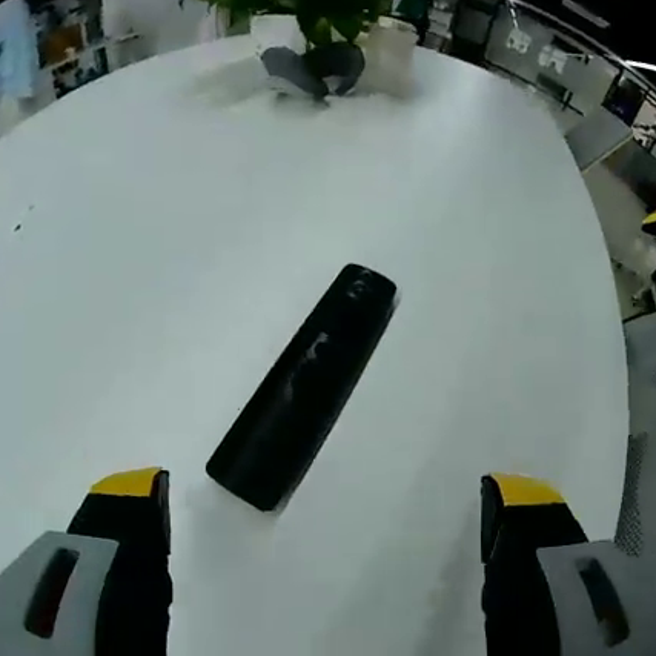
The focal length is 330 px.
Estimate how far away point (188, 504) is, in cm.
13.3
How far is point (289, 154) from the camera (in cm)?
30.5
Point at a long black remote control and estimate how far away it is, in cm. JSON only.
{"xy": [277, 434], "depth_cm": 14.8}
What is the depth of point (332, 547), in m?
0.131
